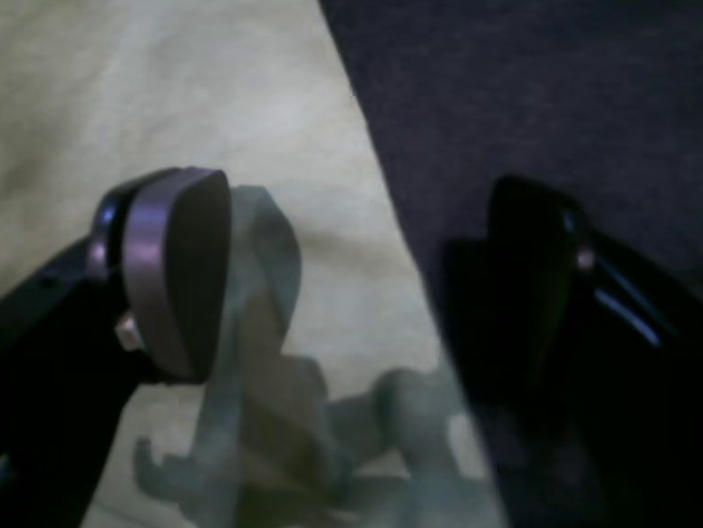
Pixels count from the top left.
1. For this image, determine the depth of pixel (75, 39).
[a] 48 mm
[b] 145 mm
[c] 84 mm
b
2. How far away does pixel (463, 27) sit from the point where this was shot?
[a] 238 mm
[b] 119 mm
b
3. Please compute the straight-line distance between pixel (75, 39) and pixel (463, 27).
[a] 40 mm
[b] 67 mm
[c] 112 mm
c
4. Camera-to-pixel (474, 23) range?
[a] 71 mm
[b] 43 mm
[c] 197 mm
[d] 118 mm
d
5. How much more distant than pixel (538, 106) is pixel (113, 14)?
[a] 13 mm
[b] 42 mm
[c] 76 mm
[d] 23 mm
d
